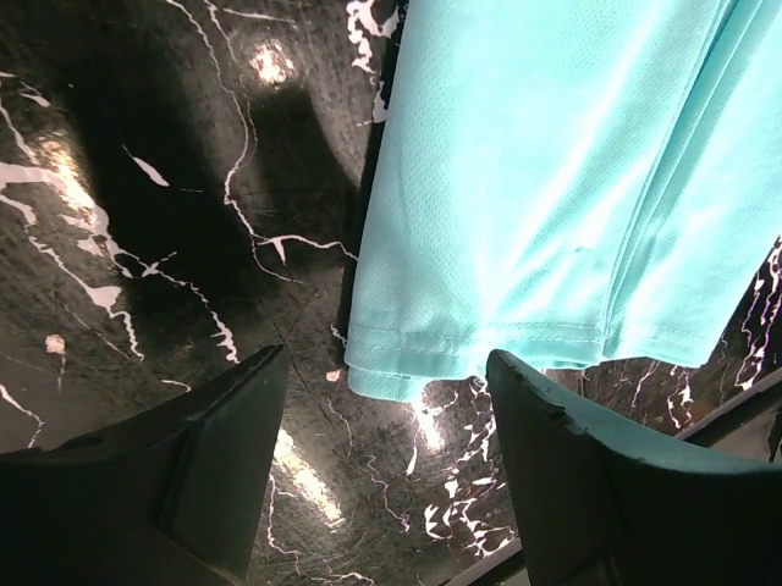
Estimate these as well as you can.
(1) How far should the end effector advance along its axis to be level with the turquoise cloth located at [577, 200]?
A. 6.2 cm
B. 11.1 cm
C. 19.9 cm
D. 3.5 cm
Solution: A.
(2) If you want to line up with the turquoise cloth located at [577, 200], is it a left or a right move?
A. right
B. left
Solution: A.
